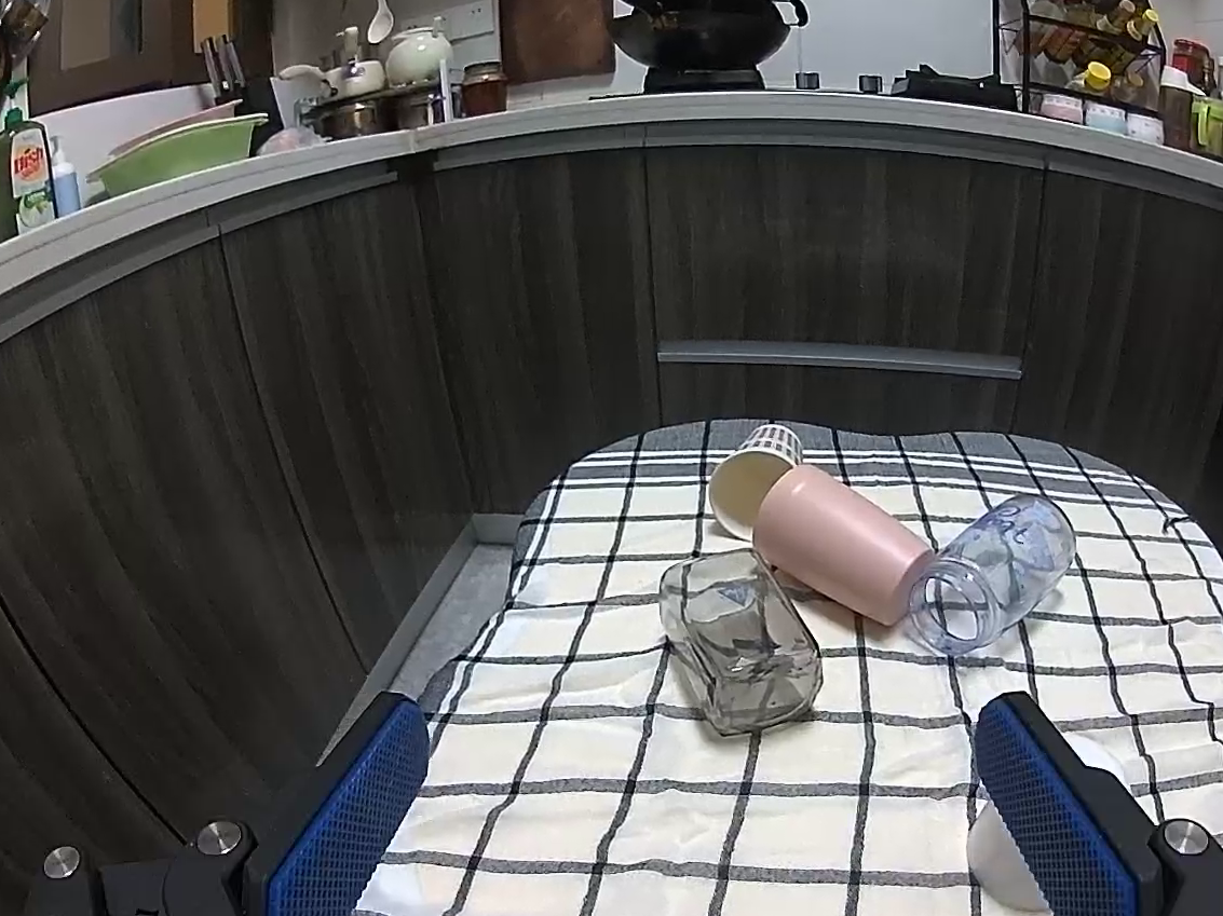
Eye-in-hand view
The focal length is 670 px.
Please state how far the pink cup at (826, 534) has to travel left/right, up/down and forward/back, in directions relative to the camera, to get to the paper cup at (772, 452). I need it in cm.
2.9 centimeters to the left / 5.7 centimeters up / 5.7 centimeters forward
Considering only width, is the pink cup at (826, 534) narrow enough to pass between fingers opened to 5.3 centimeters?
Nope
